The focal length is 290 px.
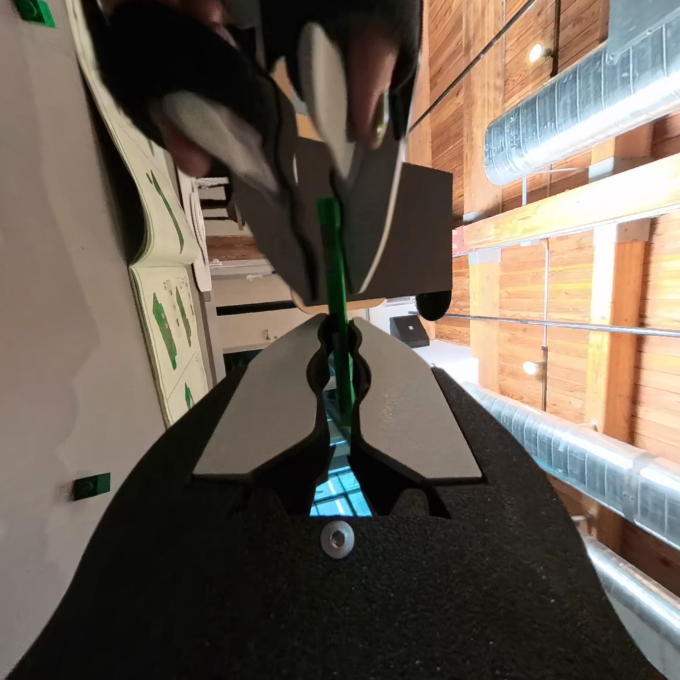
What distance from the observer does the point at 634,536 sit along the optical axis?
231.4 cm

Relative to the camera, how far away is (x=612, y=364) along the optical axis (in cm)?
211.9

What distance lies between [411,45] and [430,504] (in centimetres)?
11.4

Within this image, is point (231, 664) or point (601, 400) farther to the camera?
point (601, 400)

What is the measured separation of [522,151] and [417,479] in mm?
2577

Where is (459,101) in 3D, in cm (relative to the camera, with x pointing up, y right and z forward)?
(289.7, 144.9, 350.4)

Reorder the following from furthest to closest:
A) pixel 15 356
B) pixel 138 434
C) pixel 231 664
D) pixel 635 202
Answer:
pixel 635 202 > pixel 138 434 > pixel 15 356 > pixel 231 664

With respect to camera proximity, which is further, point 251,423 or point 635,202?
point 635,202

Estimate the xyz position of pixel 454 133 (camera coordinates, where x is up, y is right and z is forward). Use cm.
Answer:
(259.6, 144.4, 362.4)

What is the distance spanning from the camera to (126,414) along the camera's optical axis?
0.541ft

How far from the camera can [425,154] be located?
4.063 metres

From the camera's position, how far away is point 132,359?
0.593 ft

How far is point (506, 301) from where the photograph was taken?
3.208 metres

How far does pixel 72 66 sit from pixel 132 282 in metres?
0.116

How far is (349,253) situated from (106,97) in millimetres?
218

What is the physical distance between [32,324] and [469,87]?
402.3 centimetres

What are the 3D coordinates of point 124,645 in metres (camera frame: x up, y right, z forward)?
(-0.041, -0.029, 0.039)

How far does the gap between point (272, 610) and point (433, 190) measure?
78.8 cm

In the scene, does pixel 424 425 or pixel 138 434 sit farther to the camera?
pixel 138 434

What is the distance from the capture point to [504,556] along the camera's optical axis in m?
0.048

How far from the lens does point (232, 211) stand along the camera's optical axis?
1.895 meters

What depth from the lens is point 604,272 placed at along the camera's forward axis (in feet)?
6.715

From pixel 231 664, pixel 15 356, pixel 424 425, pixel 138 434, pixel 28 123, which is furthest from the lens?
pixel 138 434
